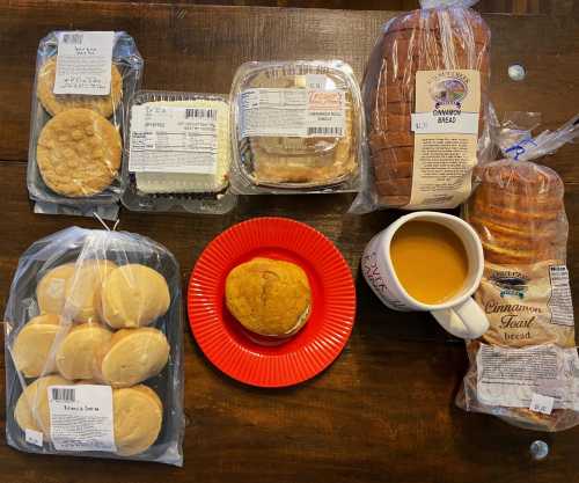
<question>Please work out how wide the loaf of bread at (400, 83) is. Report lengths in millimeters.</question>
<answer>around 124 millimeters</answer>
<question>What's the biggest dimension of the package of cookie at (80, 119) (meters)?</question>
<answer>around 0.199 meters</answer>
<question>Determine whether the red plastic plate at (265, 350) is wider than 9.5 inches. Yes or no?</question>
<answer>no</answer>
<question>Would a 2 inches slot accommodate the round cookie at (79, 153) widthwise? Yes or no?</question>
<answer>no</answer>
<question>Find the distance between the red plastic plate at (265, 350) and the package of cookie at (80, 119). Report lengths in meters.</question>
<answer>around 0.320 meters</answer>
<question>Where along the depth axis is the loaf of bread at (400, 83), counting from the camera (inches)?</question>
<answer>around 27.6 inches</answer>
